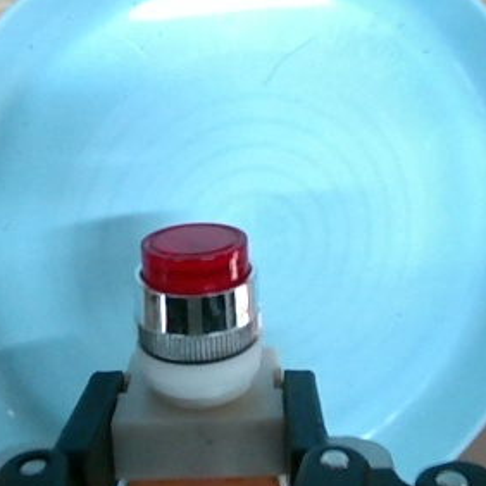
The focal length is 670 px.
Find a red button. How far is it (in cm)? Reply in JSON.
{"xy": [188, 261], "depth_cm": 14.1}
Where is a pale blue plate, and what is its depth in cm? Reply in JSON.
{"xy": [283, 76], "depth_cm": 19.7}
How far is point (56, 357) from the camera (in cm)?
19.0
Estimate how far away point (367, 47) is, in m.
0.201
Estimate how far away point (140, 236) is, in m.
0.194
